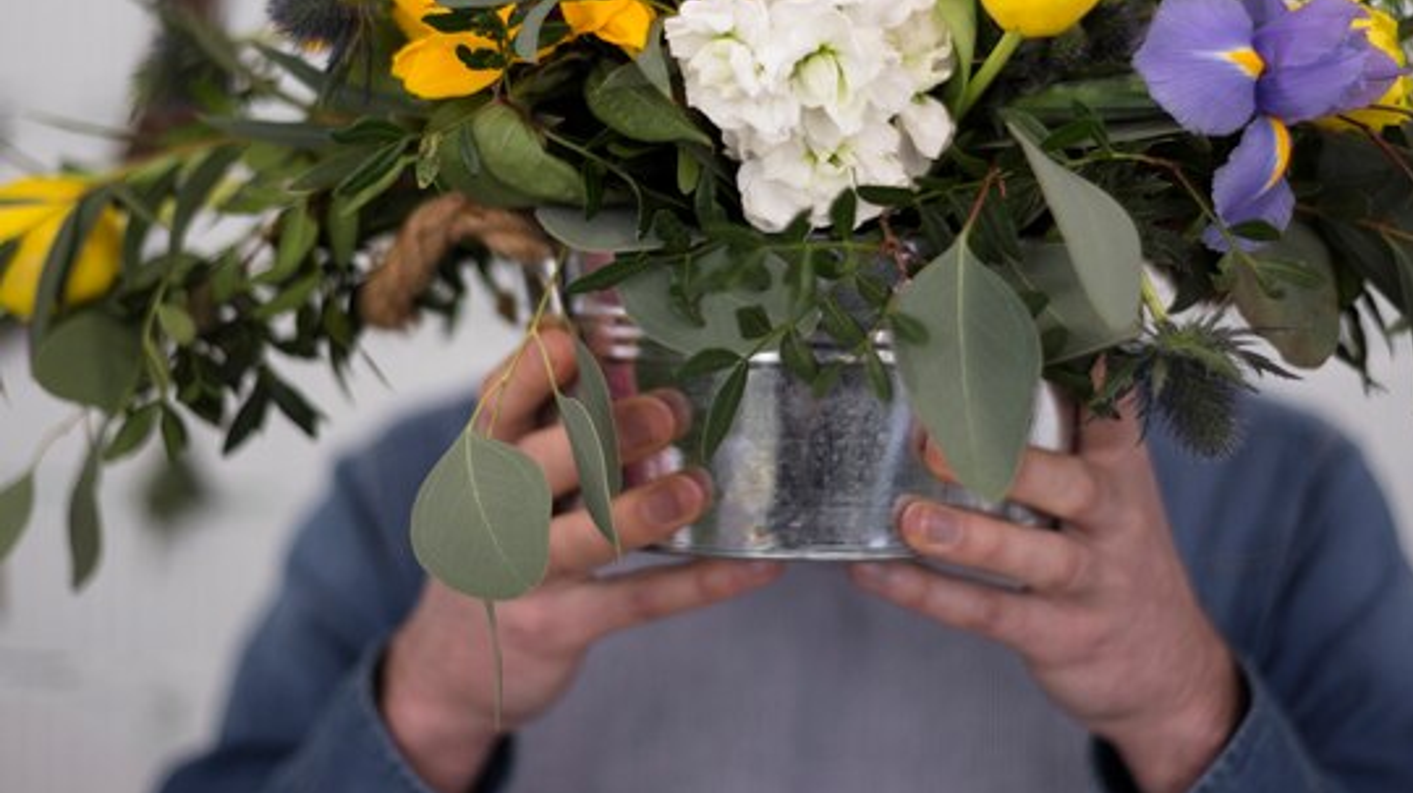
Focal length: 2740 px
Find the distance between the white stock flower @ [822, 61] and the camera. [centimeters] Number only. Answer: 93.8
Could you estimate how far the metal bucket vase @ [802, 451] is from the camera, in centimeters? Number only. Answer: 102.7
